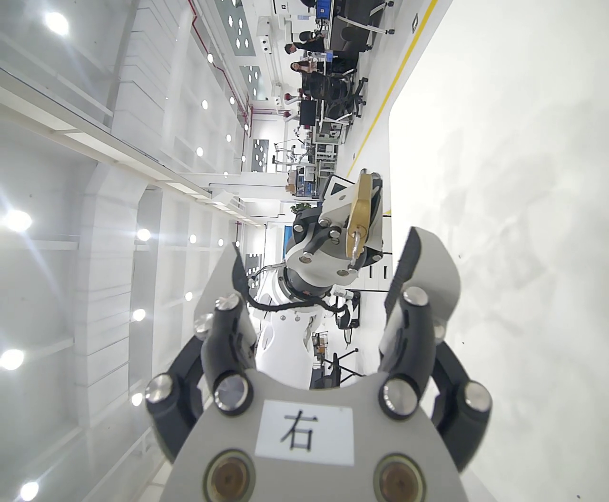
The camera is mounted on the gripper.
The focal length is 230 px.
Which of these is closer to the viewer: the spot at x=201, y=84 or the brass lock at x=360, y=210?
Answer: the brass lock at x=360, y=210
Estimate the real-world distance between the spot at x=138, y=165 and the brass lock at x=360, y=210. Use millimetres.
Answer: 3488 millimetres
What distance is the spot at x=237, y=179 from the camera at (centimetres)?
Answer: 483.8 centimetres
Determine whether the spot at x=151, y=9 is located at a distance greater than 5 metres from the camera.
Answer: no
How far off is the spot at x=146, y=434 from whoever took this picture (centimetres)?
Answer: 333.0 centimetres
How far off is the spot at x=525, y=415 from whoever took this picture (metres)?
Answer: 0.174 metres
